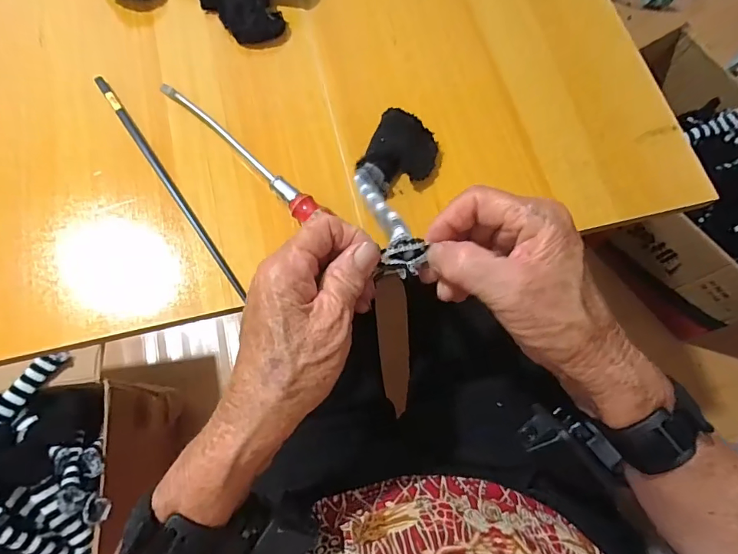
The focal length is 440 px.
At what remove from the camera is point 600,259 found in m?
0.925

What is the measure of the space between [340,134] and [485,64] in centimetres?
15.2

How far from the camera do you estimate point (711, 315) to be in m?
0.747

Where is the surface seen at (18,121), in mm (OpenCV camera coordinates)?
(-283, -125, 358)

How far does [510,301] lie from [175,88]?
1.086 feet

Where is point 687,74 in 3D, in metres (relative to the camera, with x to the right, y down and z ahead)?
(0.595, -0.379, 0.830)

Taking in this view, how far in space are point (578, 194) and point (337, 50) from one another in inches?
9.62

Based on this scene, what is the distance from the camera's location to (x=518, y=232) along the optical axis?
0.781 feet

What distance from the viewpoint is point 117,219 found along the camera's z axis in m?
0.341

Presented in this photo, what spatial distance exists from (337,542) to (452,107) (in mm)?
345

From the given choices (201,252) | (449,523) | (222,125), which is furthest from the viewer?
(222,125)

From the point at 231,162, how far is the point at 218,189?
0.026 metres

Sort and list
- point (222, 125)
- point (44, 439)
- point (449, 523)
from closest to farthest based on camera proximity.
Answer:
point (449, 523) < point (222, 125) < point (44, 439)

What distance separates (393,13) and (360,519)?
0.424 meters

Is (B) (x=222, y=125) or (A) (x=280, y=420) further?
(B) (x=222, y=125)

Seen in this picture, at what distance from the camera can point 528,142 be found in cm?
37.7

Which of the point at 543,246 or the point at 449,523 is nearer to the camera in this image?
the point at 543,246

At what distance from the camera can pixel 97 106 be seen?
0.367m

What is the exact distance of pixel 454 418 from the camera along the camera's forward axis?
14.51 inches

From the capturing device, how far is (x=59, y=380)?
0.535m

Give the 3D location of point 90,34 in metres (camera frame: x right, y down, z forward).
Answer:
(-0.250, -0.217, 0.398)

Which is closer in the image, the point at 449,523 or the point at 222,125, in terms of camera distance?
the point at 449,523

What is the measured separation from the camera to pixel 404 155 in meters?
0.351
